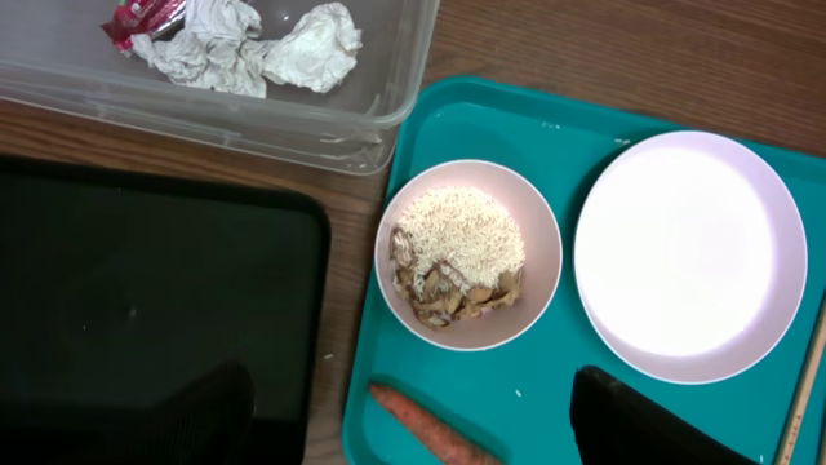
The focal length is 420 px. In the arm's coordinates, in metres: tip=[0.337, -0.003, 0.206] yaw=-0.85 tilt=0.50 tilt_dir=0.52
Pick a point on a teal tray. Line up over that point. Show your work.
Teal tray: at (551, 136)
Where the gripper would land: (382, 297)
Gap right in the picture ≈ 0.128 m
Gap up in the picture ≈ 0.117 m
Picture right, in the arm's axes = (cos(yaw), sin(yaw)) = (cos(-0.85), sin(-0.85)) = (0.660, -0.751)
Picture up, in the arm's axes = (-sin(yaw), cos(yaw)) = (0.751, 0.660)
Move = gap right × picture right + gap up × picture up = 0.128 × (0.660, -0.751) + 0.117 × (0.751, 0.660) = (0.172, -0.019) m
New position = tip + move = (0.337, -0.003) + (0.172, -0.019) = (0.509, -0.022) m
Length of the move = √(0.172² + (-0.019)²) = 0.173 m
Lined up before moving (within 0.02 m)? 0.173 ≥ 0.02, so no
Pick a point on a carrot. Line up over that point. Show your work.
Carrot: at (445, 443)
Where the gripper would land: (382, 297)
Gap right in the picture ≈ 0.046 m
Gap up in the picture ≈ -0.103 m
Picture right, in the arm's axes = (cos(yaw), sin(yaw)) = (cos(-0.85), sin(-0.85)) = (0.660, -0.751)
Picture up, in the arm's axes = (-sin(yaw), cos(yaw)) = (0.751, 0.660)
Move = gap right × picture right + gap up × picture up = 0.046 × (0.660, -0.751) + (-0.103) × (0.751, 0.660) = (-0.047, -0.103) m
New position = tip + move = (0.337, -0.003) + (-0.047, -0.103) = (0.290, -0.106) m
Length of the move = √((-0.047)² + (-0.103)²) = 0.113 m
Lined up before moving (within 0.02 m)? 0.113 ≥ 0.02, so no
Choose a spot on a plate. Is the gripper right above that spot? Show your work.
Plate: at (689, 244)
Where the gripper would land: (382, 297)
Gap right in the picture ≈ 0.243 m
Gap up in the picture ≈ 0.036 m
Picture right, in the arm's axes = (cos(yaw), sin(yaw)) = (cos(-0.85), sin(-0.85)) = (0.660, -0.751)
Picture up, in the arm's axes = (-sin(yaw), cos(yaw)) = (0.751, 0.660)
Move = gap right × picture right + gap up × picture up = 0.243 × (0.660, -0.751) + 0.036 × (0.751, 0.660) = (0.187, -0.159) m
New position = tip + move = (0.337, -0.003) + (0.187, -0.159) = (0.524, -0.162) m
Length of the move = √(0.187² + (-0.159)²) = 0.245 m
Lined up (within 0.02 m)? 0.245 ≥ 0.02, so no
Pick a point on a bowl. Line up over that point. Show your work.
Bowl: at (483, 333)
Where the gripper would land: (382, 297)
Gap right in the picture ≈ 0.067 m
Gap up in the picture ≈ -0.025 m
Picture right, in the arm's axes = (cos(yaw), sin(yaw)) = (cos(-0.85), sin(-0.85)) = (0.660, -0.751)
Picture up, in the arm's axes = (-sin(yaw), cos(yaw)) = (0.751, 0.660)
Move = gap right × picture right + gap up × picture up = 0.067 × (0.660, -0.751) + (-0.025) × (0.751, 0.660) = (0.025, -0.067) m
New position = tip + move = (0.337, -0.003) + (0.025, -0.067) = (0.362, -0.070) m
Length of the move = √(0.025² + (-0.067)²) = 0.072 m
Lined up before moving (within 0.02 m)? 0.072 ≥ 0.02, so no
